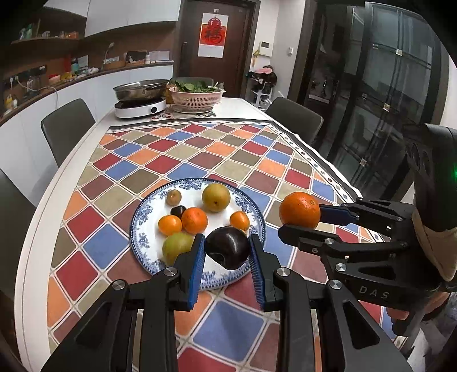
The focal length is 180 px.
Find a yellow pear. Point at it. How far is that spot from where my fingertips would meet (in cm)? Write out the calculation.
Where the fingertips would meet: at (226, 240), depth ≈ 13.1 cm
Yellow pear: at (216, 197), depth ≈ 28.3 cm
Ahead = object depth - fingertip depth = 28.3 - 13.1 = 15.2 cm
Right of the fingertips ≈ -1.7 cm
Down from the fingertips ≈ -3.0 cm
Total distance = √(ahead² + right² + down²) = √(15.2² + (-1.7)² + (-3.0)²) = 15.6 cm
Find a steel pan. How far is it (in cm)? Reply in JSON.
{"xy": [140, 96], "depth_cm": 57.3}
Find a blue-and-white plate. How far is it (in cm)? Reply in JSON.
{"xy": [143, 229], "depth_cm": 25.1}
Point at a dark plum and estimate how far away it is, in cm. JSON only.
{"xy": [227, 247], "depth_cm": 10.5}
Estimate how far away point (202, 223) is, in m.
0.255
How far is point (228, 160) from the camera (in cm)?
44.3
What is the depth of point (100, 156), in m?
0.403
